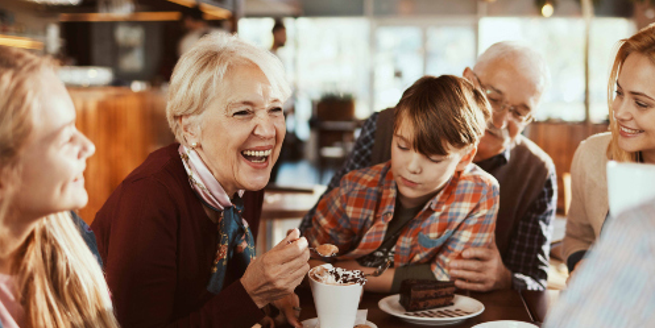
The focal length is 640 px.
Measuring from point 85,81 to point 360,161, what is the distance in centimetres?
567

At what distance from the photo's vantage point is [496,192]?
1.95 m

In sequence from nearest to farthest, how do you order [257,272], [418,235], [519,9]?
[257,272] → [418,235] → [519,9]

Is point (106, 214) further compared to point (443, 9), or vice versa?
point (443, 9)

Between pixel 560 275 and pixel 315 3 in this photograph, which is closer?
pixel 560 275

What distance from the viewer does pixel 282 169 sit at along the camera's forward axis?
11.2 m

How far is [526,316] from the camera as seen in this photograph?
1.54 meters

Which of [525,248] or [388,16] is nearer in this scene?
[525,248]

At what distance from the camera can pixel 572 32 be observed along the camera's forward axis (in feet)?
38.7

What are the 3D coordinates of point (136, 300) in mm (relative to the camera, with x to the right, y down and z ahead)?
(-402, 288, 1344)

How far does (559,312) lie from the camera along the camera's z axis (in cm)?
60

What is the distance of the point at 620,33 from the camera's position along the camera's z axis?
11.5m

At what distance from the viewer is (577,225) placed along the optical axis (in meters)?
2.09

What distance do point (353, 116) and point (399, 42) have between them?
2351 millimetres

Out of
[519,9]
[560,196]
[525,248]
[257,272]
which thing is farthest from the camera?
[519,9]

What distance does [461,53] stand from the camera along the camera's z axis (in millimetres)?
12522

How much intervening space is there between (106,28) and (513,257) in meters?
9.50

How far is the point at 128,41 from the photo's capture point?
10.5 m

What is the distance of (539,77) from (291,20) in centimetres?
1100

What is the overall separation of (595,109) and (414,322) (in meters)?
11.5

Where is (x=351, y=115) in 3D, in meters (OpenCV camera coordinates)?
(0.42, -0.85, 11.18)

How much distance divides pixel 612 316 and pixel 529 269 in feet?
6.04

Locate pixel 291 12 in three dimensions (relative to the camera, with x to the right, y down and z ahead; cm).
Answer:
(-70, -300, 1268)
